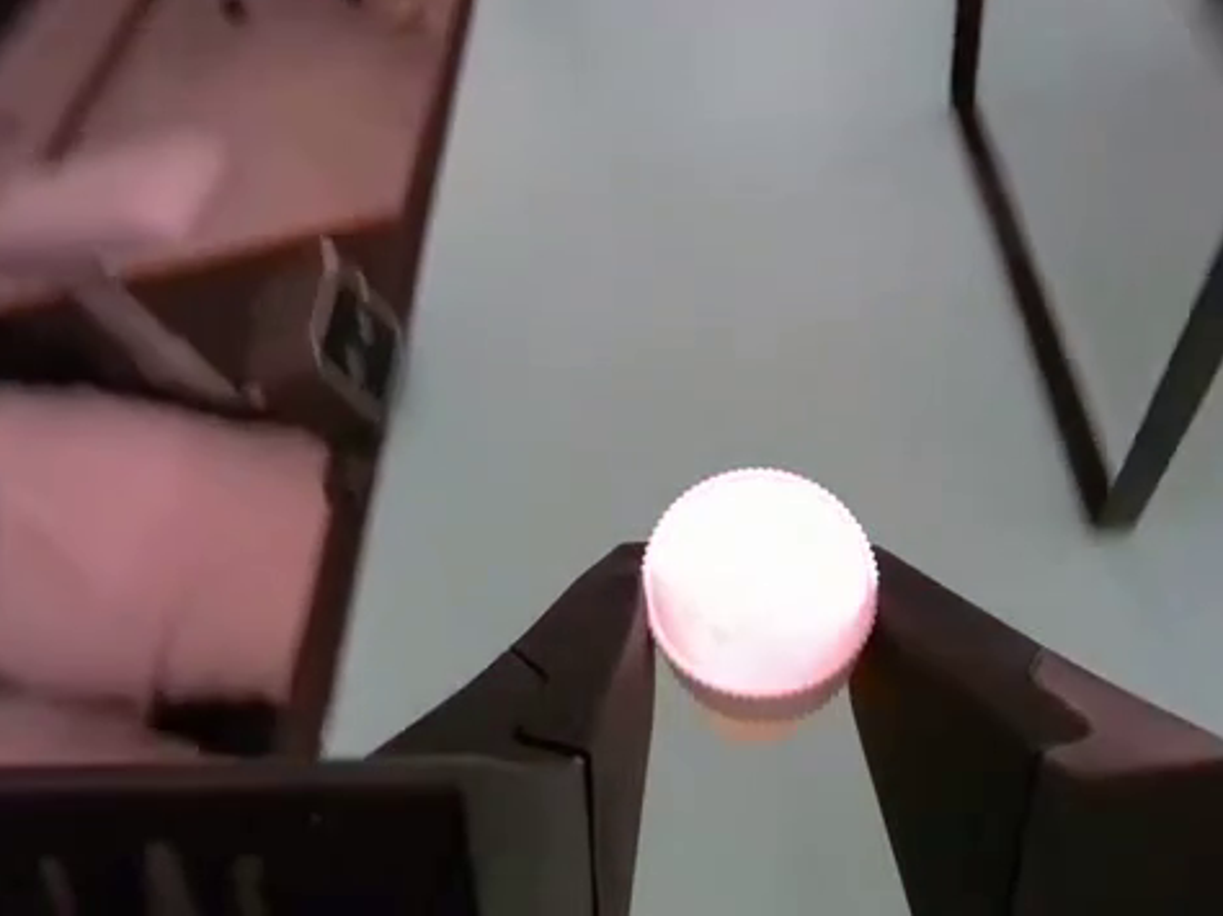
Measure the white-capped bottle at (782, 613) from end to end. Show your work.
Physical size: about 2.6 cm
Opposite edges: (672, 503), (846, 677)
Size in pixels = sqrt((846 - 672)^2 + (677 - 503)^2) = 246 px
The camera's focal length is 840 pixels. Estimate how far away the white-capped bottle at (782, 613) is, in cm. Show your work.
Depth = focal length * physical size / size in pixels = 840 * 2.6 / 246 = 8.9 cm
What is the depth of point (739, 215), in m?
0.332
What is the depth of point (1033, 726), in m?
0.063
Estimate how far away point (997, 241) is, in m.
0.299
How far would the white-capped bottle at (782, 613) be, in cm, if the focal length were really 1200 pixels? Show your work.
Depth = focal length * physical size / size in pixels = 1200 * 2.6 / 246 = 12.7 cm
